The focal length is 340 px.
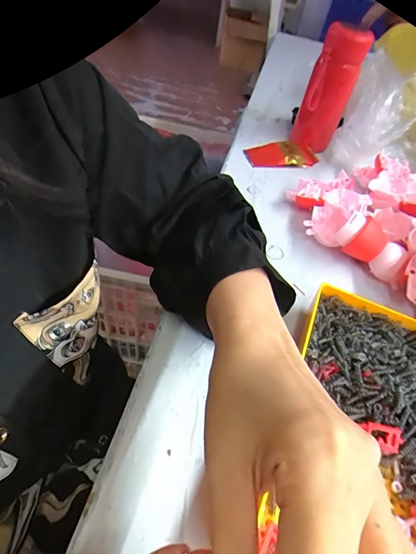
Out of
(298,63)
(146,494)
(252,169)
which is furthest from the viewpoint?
(298,63)

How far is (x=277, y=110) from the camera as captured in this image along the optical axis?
2.397ft

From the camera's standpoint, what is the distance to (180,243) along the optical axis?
0.28 metres

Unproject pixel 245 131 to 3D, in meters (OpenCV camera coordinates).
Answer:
(0.069, -0.270, 0.635)

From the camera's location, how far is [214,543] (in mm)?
125

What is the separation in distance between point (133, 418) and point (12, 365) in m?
0.10

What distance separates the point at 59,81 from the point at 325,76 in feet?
1.52

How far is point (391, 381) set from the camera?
0.27 m

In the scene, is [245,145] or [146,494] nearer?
[146,494]

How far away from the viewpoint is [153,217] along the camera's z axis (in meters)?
0.30

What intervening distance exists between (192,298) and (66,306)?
0.10 metres

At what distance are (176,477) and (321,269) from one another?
28.6cm

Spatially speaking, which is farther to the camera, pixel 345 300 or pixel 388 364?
pixel 345 300

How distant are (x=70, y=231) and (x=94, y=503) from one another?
0.19m

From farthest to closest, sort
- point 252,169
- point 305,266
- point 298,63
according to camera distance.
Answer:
point 298,63 > point 252,169 > point 305,266

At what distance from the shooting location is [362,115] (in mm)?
561

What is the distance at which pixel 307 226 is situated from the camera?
17.34 inches

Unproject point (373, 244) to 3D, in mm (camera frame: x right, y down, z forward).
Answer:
(190, -37, 394)

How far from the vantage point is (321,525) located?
10.1 centimetres

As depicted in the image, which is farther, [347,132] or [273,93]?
[273,93]

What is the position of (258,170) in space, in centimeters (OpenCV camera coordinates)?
(8.2, -17.2, 55.2)

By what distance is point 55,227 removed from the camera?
0.787 feet

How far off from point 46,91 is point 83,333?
0.612 feet
